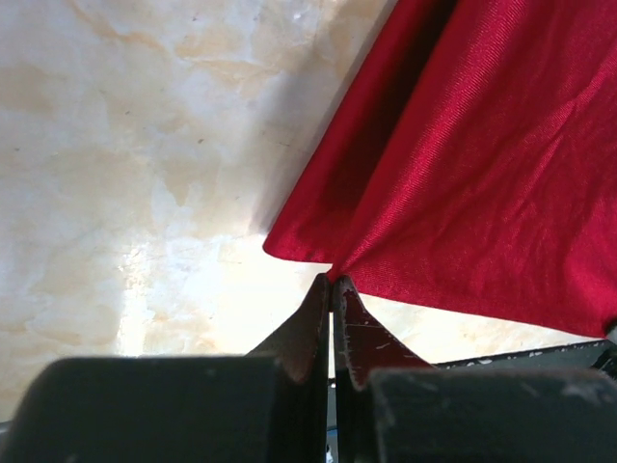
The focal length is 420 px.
Prompt: How far is the point at [352, 128] from where the picture was taken? Use inches. Format: JSON
Response: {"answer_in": 6.4}

Prompt: Range to the point at [317, 251]? Use inches. Format: JSON
Response: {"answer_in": 7.7}

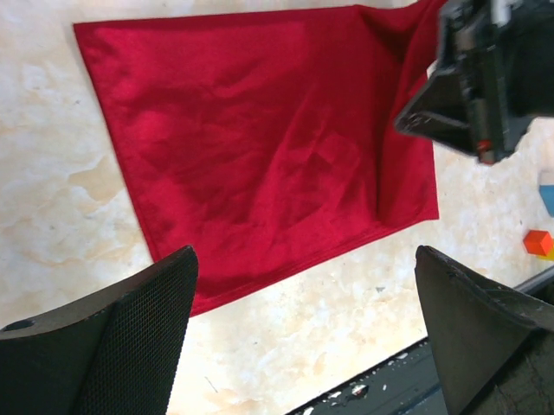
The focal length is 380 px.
Prompt: How far is the point at [67, 238] from where the picture was taken? Use inches. Format: JSON
Response: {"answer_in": 10.8}

Prompt: Range to the point at [385, 158]? Use inches. Format: JSON
Response: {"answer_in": 15.3}

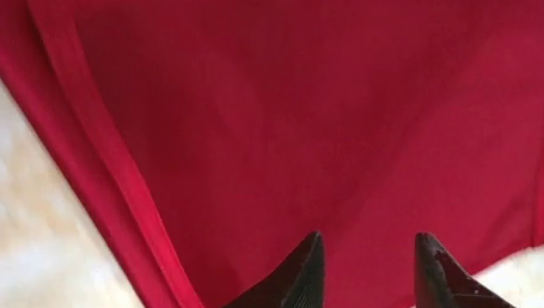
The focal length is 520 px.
Prompt: How far is the point at [209, 134] from where the picture was taken? Use inches. Format: JSON
Response: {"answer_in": 7.9}

Prompt: Range to the point at [264, 255]? Use inches. Format: JSON
Response: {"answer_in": 9.3}

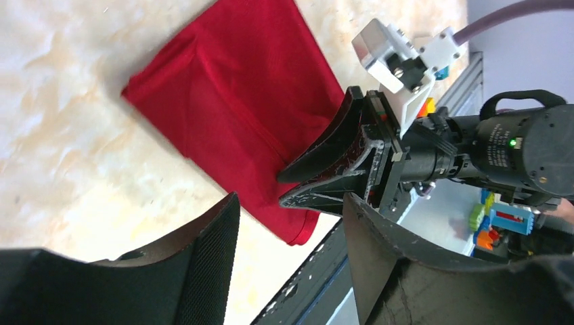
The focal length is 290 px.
Prompt: How far is the point at [21, 91] from where the picture was taken? Use inches. Format: JSON
Response: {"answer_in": 6.5}

Prompt: Range to the point at [212, 124]? Use inches. Format: JSON
Response: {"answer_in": 9.7}

